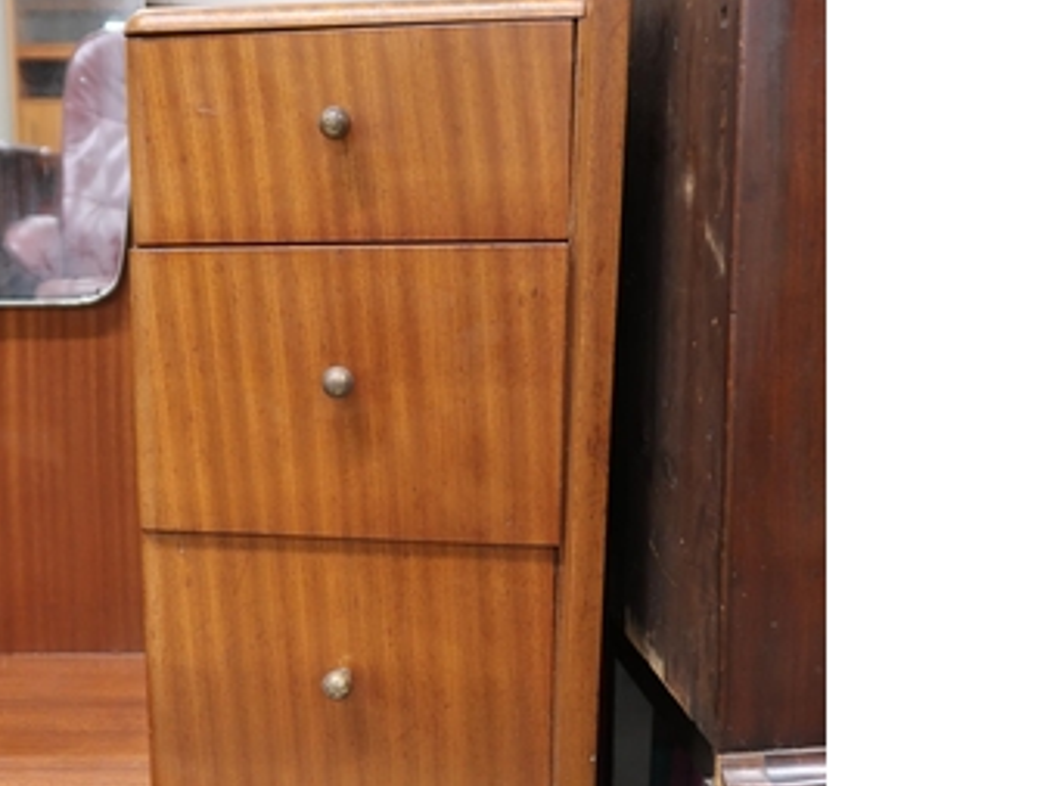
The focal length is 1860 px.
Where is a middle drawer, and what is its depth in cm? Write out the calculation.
Pixel: (352, 393)
Opposite edges: (138, 386), (563, 396)
Apparent size = √((563 - 138)² + (396 - 386)²) = 425 px
Physical size ≈ 29.1 cm
Distance from the camera = focal length · physical size / apparent size = 1860 · 29.1 / 425 = 127.4 cm
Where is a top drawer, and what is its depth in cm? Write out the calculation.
Pixel: (392, 147)
Opposite edges: (132, 141), (566, 128)
Apparent size = √((566 - 132)² + (141 - 128)²) = 434 px
Physical size ≈ 29.0 cm
Distance from the camera = focal length · physical size / apparent size = 1860 · 29.0 / 434 = 124.3 cm
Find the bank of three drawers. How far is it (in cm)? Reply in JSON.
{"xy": [352, 414], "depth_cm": 127.8}
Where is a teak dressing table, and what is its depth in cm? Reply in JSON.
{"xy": [250, 548], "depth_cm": 131.7}
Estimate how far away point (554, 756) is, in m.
1.303
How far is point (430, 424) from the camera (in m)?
1.270
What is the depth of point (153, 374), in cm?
129.9
